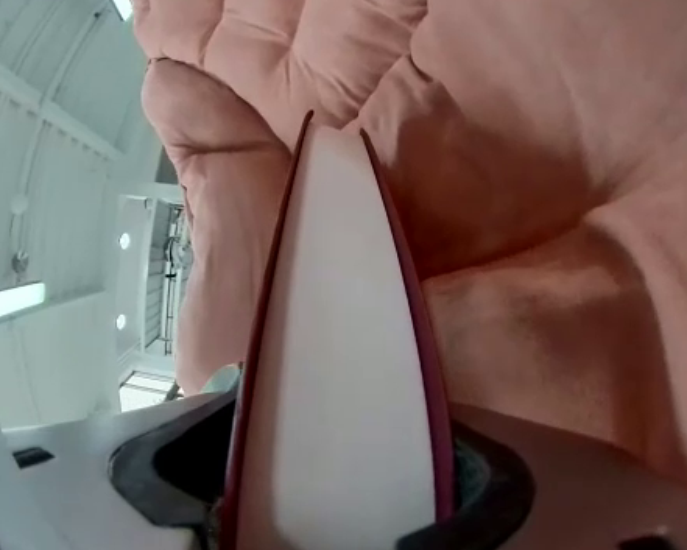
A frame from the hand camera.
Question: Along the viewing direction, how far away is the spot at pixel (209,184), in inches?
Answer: The camera is 11.6 in from the spot at pixel (209,184).

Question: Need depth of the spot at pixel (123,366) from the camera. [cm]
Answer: It's 290.2 cm away.

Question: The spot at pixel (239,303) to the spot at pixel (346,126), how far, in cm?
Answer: Around 23.4 cm, point to point.

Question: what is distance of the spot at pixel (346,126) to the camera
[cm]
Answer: Depth: 23.6 cm.

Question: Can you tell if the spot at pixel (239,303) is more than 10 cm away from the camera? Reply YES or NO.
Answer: YES

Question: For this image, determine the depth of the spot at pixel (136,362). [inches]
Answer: Roughly 119.6 in from the viewpoint.

